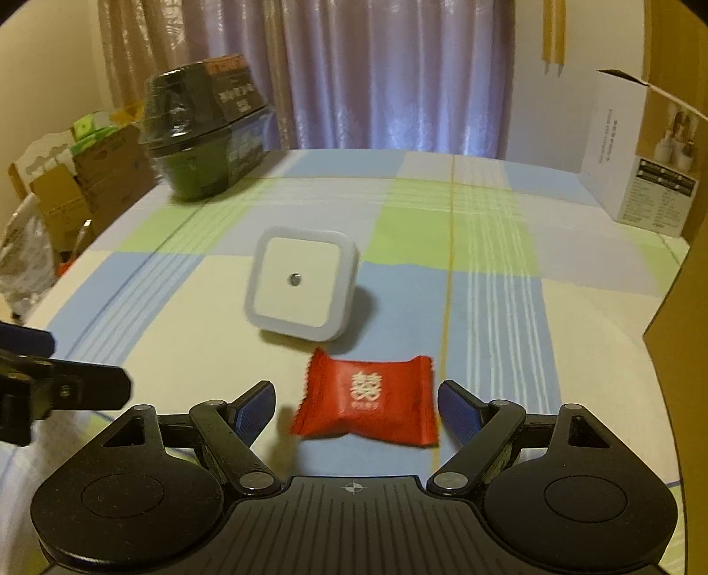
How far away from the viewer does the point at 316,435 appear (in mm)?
160

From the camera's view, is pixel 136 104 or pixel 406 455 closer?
pixel 406 455

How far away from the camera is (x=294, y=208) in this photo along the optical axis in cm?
33.4

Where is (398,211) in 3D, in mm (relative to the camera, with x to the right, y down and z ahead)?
(45, -95, 318)

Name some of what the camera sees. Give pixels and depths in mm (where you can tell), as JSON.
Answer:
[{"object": "brown cardboard container", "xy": [677, 310]}, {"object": "checked tablecloth", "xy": [443, 221], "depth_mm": 300}, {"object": "white square plug-in night light", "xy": [301, 288], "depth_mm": 189}, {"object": "white carton", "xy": [637, 168]}]

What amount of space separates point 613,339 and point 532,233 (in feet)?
0.450

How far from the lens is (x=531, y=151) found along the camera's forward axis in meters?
0.846

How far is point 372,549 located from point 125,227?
45.0cm

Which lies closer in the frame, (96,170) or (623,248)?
(623,248)

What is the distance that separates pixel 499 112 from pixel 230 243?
1205 mm

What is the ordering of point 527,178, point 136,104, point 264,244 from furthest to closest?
point 136,104, point 527,178, point 264,244

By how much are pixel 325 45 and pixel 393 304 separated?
1.220 m

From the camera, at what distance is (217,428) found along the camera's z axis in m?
0.078

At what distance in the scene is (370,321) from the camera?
0.705ft

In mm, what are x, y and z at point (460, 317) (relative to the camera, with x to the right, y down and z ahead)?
(71, 7, 213)

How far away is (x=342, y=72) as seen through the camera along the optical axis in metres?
1.027

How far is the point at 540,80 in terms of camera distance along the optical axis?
65.9 centimetres

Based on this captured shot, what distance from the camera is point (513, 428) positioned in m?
0.077
